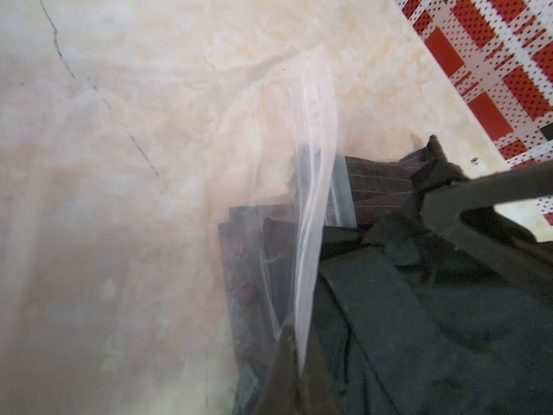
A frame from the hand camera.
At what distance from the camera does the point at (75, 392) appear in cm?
~12 centimeters
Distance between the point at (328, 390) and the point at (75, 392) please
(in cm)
~13 centimeters
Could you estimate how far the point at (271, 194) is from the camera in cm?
~17 centimeters
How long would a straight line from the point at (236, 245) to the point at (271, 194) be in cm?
~4 centimeters
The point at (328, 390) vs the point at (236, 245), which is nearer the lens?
the point at (328, 390)
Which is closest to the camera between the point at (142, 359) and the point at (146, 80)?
the point at (142, 359)
